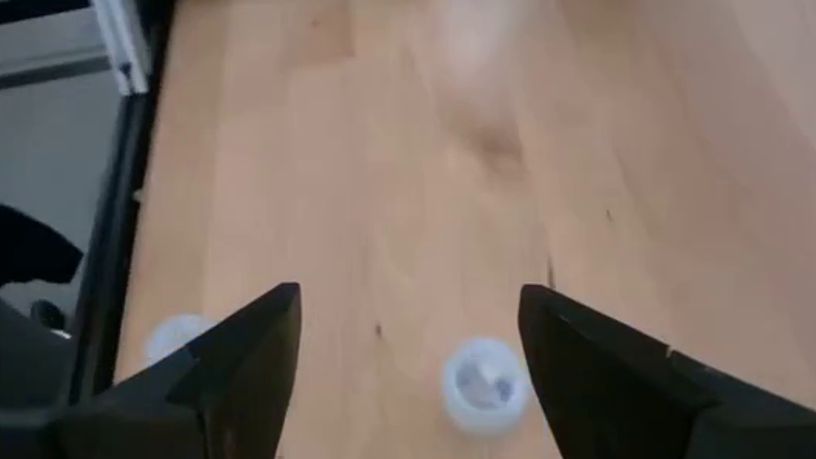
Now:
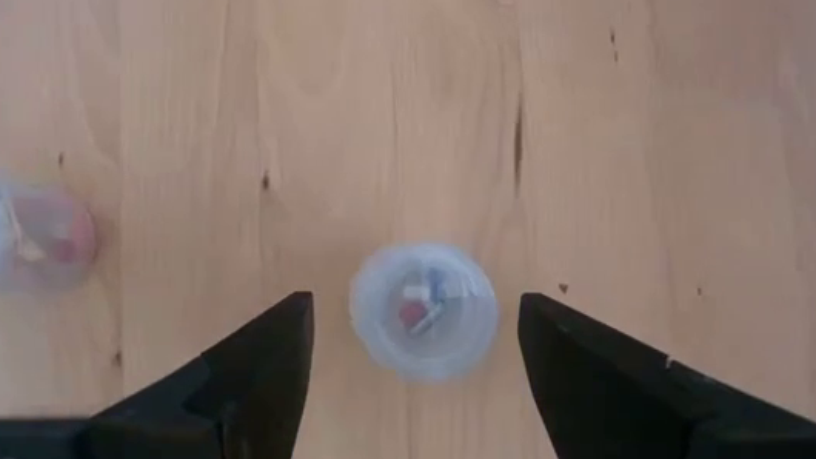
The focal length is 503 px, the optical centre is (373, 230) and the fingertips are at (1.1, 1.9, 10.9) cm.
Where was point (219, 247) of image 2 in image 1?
[349, 377]
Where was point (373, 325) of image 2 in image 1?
[453, 397]
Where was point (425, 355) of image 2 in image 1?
[487, 407]
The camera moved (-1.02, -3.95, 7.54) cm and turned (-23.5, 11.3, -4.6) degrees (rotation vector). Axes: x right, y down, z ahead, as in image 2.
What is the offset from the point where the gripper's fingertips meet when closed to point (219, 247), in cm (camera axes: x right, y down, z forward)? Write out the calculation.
In image 1: (349, 377)
Lens distortion: small
With the camera's turn undone = (349, 377) rotated by (23.5, -11.3, 4.6) degrees = (245, 161)
Disparity in y = 161 - 247 = -86 px
Pixels from centre = 161 - 230 = -69 px
Depth = (focal length · move down - pixels from centre · move ahead) / disparity = (503 · (-3.95) - (-69) · 7.54) / (-86) = (-1986.85 - (-520.26)) / (-86) = -1466.59 / (-86) = 17.1 cm
Right of the camera = (x - centre x) · depth / focal length = (219 - 373) · 17.1 / 503 = -5.2 cm
Down from the camera = (y - centre y) · depth / focal length = (247 - 230) · 17.1 / 503 = 0.6 cm
Offset = (right, down, depth) - fingertips = (-5.2, 0.6, 17.1) - (1.1, 1.9, 10.9) = (-6.3, -1.3, 6.2) cm
Would the fingertips close on that exact spot? no
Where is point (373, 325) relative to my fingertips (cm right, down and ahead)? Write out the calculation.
In image 1: (453, 397)
Lens distortion: small
With the camera's turn undone = (453, 397) rotated by (23.5, -11.3, 4.6) degrees = (346, 185)
Disparity in y = 185 - 325 = -140 px
Pixels from centre = 185 - 230 = -45 px
Depth = (focal length · move down - pixels from centre · move ahead) / disparity = (503 · (-3.95) - (-45) · 7.54) / (-140) = (-1986.85 - (-339.3)) / (-140) = -1647.55 / (-140) = 11.8 cm
Right of the camera = (x - centre x) · depth / focal length = (373 - 373) · 11.8 / 503 = 0.0 cm
Down from the camera = (y - centre y) · depth / focal length = (325 - 230) · 11.8 / 503 = 2.2 cm
Offset = (right, down, depth) - fingertips = (0.0, 2.2, 11.8) - (1.1, 1.9, 10.9) = (-1.1, 0.3, 0.9) cm
Would the fingertips close on that exact spot? maybe
